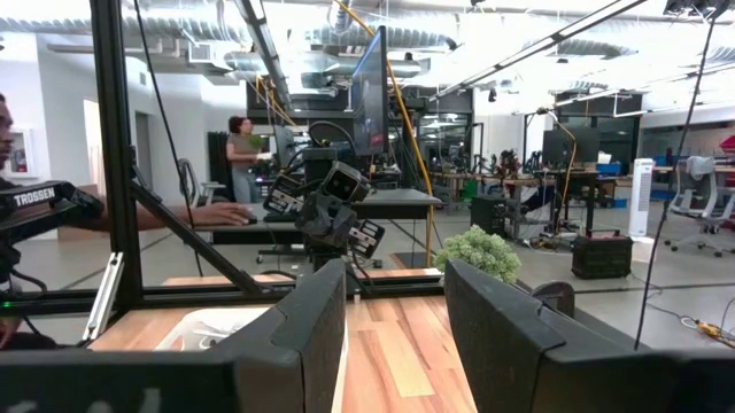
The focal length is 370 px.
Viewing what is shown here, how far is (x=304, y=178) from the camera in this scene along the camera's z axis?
2.095ft

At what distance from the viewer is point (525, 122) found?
5.395 meters

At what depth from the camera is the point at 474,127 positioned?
5.464 m

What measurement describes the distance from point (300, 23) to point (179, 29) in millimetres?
1373

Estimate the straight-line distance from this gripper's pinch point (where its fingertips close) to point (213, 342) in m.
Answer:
0.456

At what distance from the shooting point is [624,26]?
4.407 meters

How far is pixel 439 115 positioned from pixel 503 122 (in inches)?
37.15

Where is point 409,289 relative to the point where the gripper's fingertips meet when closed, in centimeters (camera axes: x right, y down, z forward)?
(7.6, 15.0, 66.0)

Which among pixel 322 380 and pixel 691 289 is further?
pixel 691 289

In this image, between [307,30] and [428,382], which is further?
[307,30]

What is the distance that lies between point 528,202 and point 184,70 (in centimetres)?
499.5

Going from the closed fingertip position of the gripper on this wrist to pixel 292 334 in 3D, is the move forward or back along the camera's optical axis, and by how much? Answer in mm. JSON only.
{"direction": "back", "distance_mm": 46}

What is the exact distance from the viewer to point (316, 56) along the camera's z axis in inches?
200.86

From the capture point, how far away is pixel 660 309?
2.955 metres

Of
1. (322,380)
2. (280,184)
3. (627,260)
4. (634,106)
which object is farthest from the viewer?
(634,106)

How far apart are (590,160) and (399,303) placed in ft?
15.781

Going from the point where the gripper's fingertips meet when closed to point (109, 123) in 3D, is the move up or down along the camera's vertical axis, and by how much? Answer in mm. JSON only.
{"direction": "up", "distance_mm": 170}

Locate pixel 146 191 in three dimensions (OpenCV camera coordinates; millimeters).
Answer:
(-410, -32, 684)

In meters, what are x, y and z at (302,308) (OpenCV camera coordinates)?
(-0.013, 0.020, 0.073)

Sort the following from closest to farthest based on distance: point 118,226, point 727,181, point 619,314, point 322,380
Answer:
1. point 322,380
2. point 118,226
3. point 619,314
4. point 727,181

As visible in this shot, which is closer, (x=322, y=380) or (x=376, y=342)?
(x=322, y=380)

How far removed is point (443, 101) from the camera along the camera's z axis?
214.52 inches

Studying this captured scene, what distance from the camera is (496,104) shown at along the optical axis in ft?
17.706

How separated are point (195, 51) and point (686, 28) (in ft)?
20.047

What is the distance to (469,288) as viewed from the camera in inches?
3.41

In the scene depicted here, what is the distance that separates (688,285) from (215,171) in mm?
5457

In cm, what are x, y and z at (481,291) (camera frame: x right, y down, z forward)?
(2.5, 1.9, 8.2)
